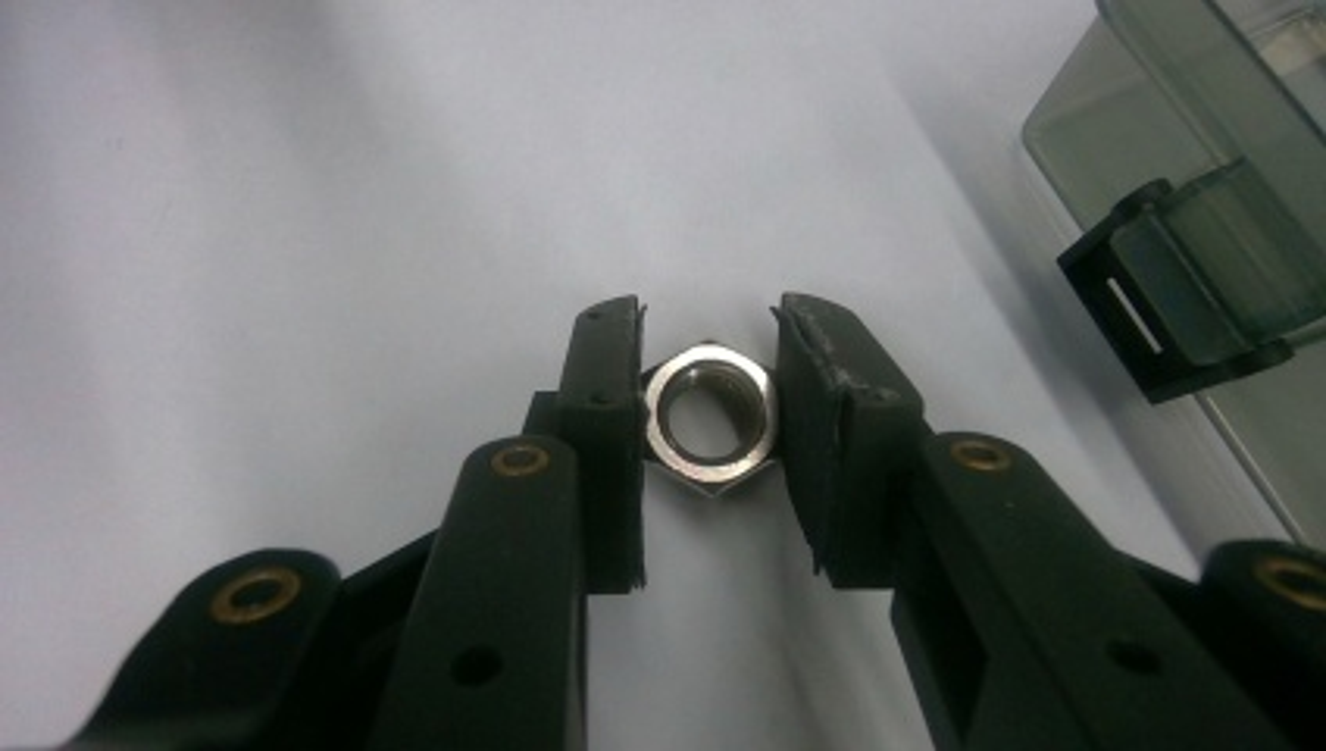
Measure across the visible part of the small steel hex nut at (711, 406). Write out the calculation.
Real size ≈ 2.0 cm
Edge pixels: (711, 345), (711, 495)
Size in the image = 495 − 345 = 150 px
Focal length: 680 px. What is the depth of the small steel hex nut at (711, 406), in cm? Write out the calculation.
Depth = focal length × real size / size in the image = 680 × 2.0 / 150 = 9.1 cm
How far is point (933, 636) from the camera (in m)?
0.068
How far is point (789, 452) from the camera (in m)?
0.092
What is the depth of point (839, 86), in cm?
12.5
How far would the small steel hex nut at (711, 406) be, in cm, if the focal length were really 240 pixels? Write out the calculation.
Depth = focal length × real size / size in the image = 240 × 2.0 / 150 = 3.2 cm
